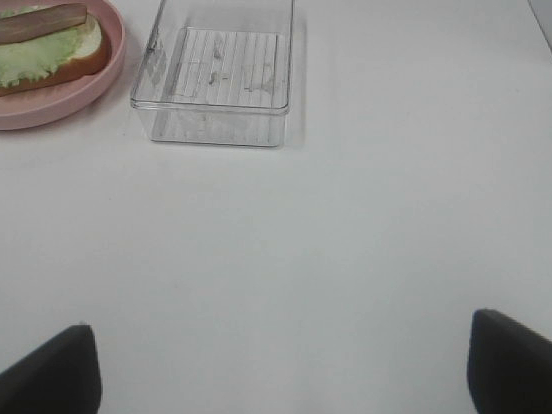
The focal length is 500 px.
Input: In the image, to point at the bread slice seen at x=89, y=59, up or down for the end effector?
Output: Nudge it up.
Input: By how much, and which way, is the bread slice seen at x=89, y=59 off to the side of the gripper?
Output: About 17 centimetres left.
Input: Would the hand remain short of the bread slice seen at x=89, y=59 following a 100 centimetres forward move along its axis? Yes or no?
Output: No
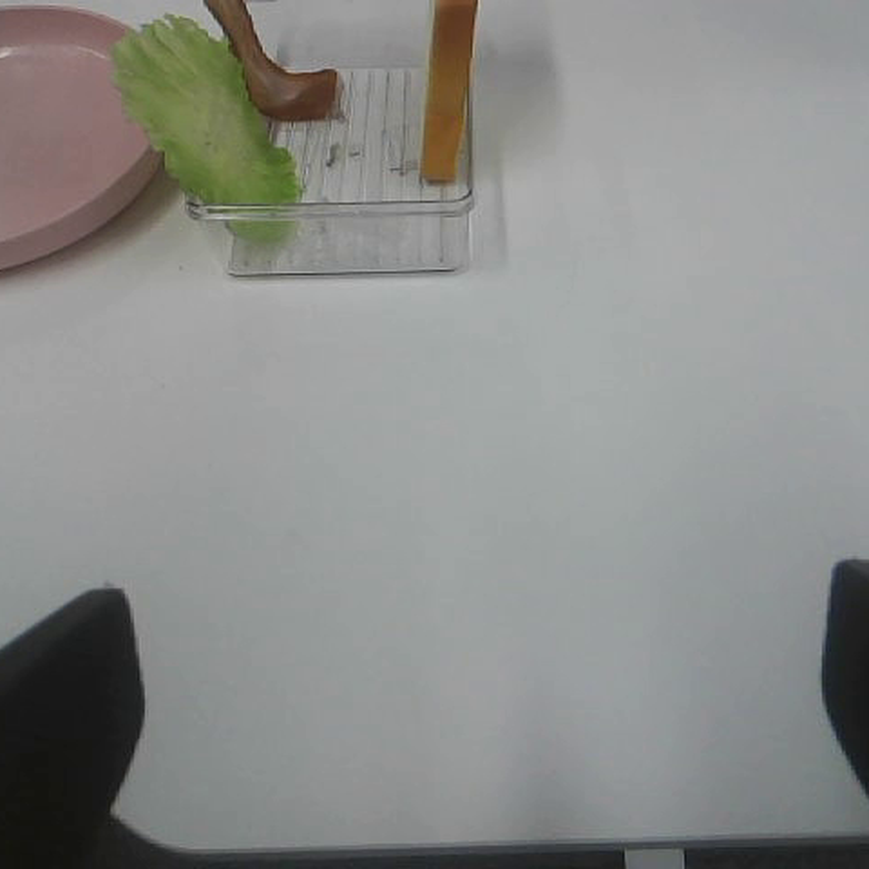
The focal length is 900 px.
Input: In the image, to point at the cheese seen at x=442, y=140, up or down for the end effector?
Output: Nudge it up.
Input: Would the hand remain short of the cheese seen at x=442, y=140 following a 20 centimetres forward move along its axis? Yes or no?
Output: Yes
